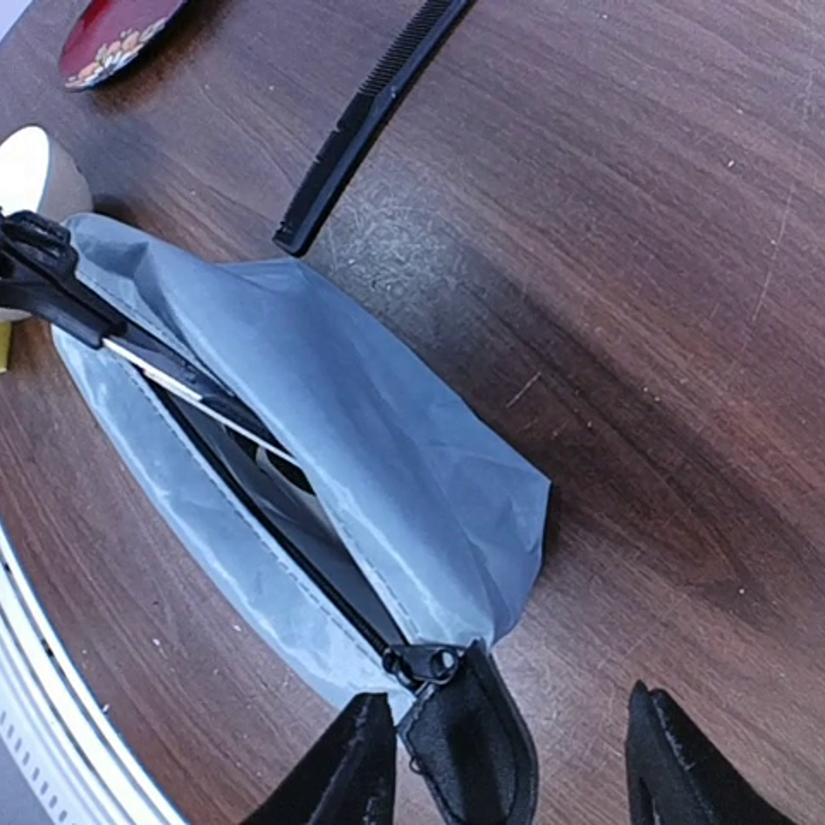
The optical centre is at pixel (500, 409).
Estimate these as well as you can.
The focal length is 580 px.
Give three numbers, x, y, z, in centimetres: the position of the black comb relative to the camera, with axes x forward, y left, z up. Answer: (24.7, 5.1, 16.0)
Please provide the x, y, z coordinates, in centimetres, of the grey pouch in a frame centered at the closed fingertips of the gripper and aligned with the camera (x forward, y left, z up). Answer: (2.5, 2.6, 2.3)
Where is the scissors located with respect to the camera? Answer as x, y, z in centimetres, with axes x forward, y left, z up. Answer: (11.7, 13.3, 4.0)
